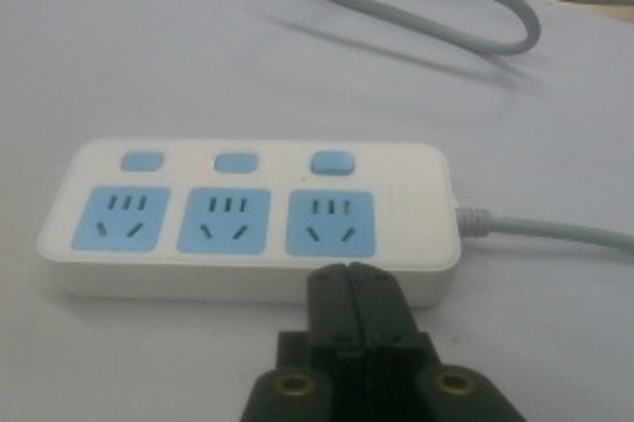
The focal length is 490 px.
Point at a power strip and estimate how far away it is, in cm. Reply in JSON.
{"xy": [190, 220], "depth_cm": 19.7}
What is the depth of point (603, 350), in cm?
19.5
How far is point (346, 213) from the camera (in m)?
0.198
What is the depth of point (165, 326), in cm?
20.3
